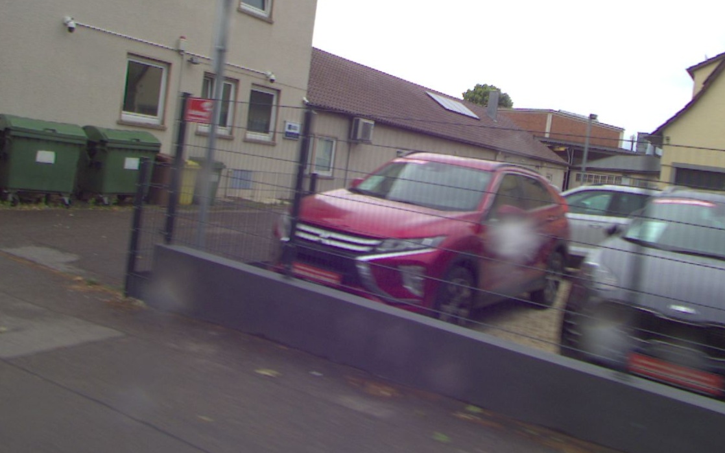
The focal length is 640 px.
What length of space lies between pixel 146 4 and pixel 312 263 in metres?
10.1

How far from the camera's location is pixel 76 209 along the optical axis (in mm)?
11732

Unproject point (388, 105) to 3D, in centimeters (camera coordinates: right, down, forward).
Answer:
(109, -492, 2678)

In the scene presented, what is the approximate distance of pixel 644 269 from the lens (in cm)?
424

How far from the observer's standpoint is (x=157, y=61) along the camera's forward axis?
1405 centimetres

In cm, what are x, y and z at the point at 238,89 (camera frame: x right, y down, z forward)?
(-310, -332, 1606)

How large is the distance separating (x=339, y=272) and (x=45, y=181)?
8056 millimetres

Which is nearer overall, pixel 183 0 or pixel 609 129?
pixel 183 0

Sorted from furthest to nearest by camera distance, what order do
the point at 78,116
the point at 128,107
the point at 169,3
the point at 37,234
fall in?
the point at 128,107 → the point at 169,3 → the point at 78,116 → the point at 37,234

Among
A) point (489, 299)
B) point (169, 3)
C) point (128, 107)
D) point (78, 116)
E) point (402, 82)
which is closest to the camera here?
point (489, 299)

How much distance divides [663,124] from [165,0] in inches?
565

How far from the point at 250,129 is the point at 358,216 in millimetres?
14133

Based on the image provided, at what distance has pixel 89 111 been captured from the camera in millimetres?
12936

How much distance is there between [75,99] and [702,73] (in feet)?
66.9

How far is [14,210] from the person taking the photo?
35.3ft

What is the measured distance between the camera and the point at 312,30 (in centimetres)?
1784

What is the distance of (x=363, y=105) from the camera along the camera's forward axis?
24287 millimetres

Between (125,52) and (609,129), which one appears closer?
(125,52)

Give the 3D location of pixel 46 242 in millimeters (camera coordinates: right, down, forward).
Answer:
(-4027, 174, 8445)

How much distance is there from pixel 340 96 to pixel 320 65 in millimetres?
3331

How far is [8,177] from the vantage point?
11.0 m

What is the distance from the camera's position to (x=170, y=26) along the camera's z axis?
555 inches
